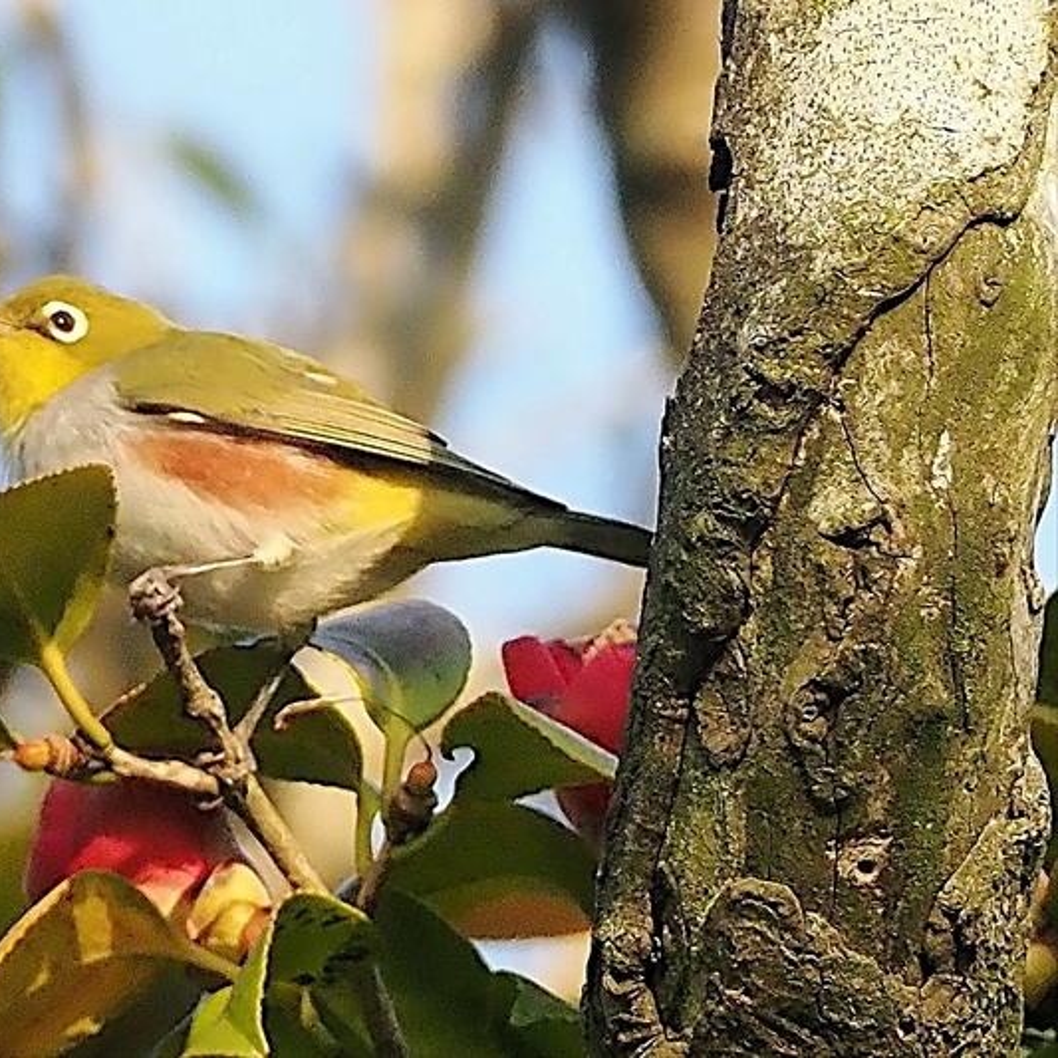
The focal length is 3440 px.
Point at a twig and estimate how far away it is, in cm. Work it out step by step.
Pixel: (217, 721)
Edges: (137, 578), (308, 892)
Size in pixels = sqrt((308 - 137)^2 + (892 - 578)^2) = 358 px
Real size ≈ 4.3 cm
Depth = focal length * real size / size in pixels = 3440 * 4.3 / 358 = 41.3 cm
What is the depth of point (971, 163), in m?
0.358
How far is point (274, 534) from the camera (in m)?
0.569
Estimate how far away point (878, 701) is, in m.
0.352
